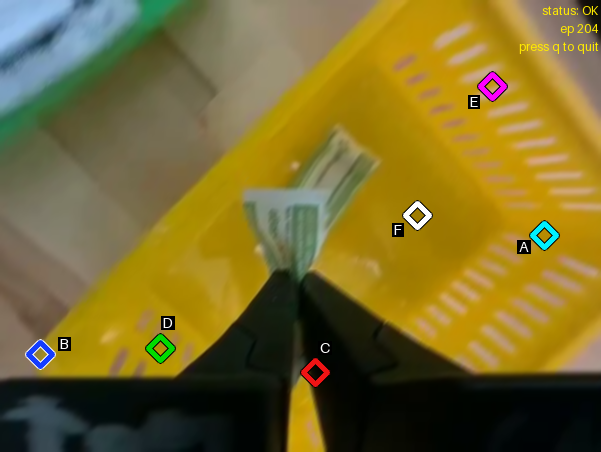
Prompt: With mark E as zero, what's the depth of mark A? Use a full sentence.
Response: The camera's distance to mark A is greater than its distance to mark E by 3.2 centimeters.

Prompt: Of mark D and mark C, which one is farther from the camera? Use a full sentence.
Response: Of mark C and mark D, the one with the larger depth is mark D.

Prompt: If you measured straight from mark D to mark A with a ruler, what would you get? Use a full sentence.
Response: Taking depth into account, mark D and mark A are 14.6 centimeters apart.

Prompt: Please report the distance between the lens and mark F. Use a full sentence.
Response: The camera sees mark F at a depth of 17.0 centimeters.

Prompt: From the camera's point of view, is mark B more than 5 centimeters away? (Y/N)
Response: Y

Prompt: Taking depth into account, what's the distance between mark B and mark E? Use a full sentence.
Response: The distance from mark B to mark E is 14.5 centimeters.

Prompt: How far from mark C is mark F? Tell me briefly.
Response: Straight-line distance, mark F to mark C: 9.8 centimeters.

